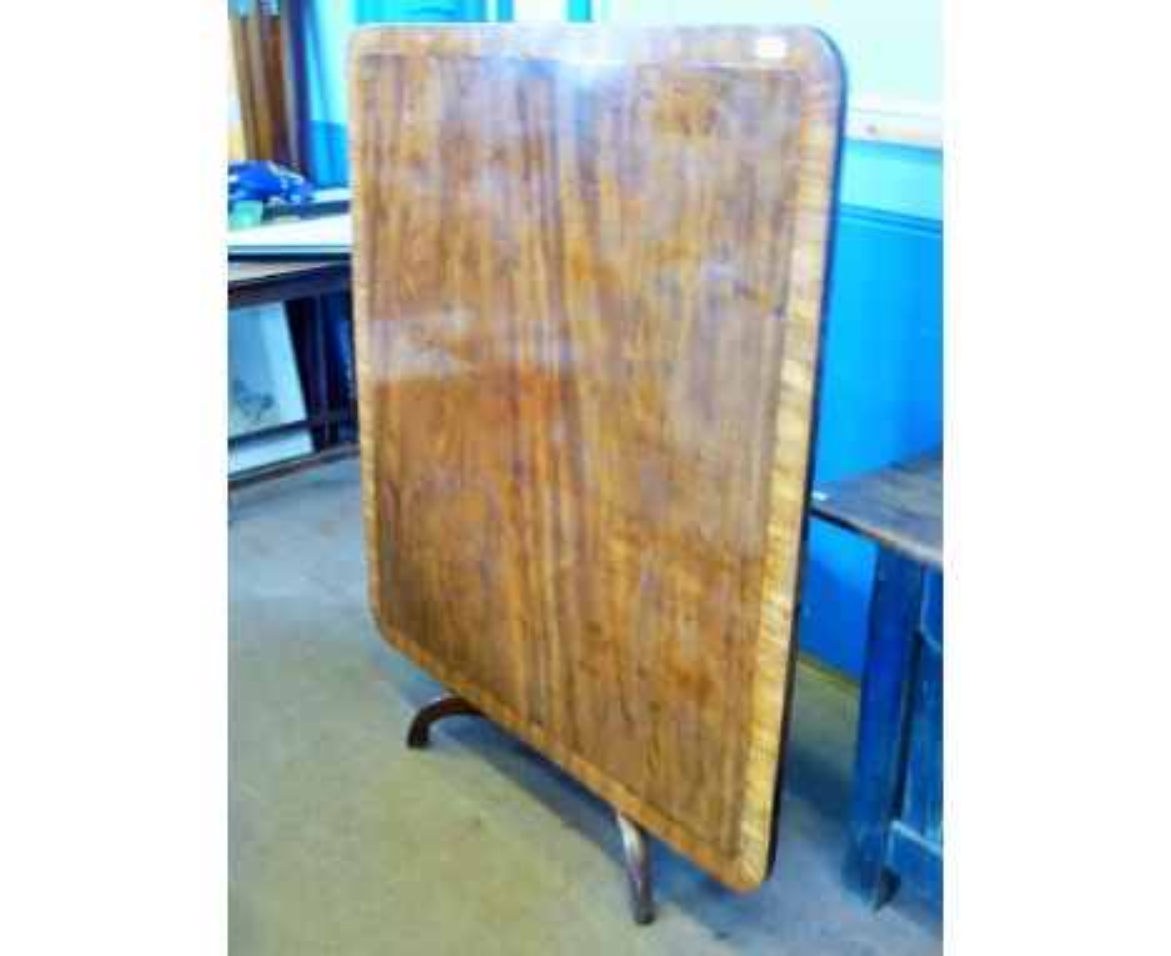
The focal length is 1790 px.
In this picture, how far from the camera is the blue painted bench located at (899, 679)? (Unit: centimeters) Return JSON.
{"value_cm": 271.0}

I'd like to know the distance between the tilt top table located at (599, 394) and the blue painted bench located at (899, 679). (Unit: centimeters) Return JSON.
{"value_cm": 62.7}

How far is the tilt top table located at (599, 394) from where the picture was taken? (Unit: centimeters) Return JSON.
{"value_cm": 267.0}

